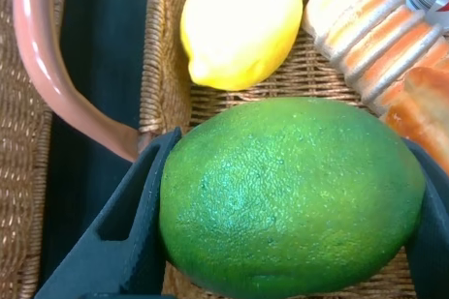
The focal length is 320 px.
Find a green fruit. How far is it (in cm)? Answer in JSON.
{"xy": [293, 184], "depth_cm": 7.8}
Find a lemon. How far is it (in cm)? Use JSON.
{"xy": [241, 14], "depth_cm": 16.8}
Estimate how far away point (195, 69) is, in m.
0.180
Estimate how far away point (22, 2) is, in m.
0.104
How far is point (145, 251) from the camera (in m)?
0.081
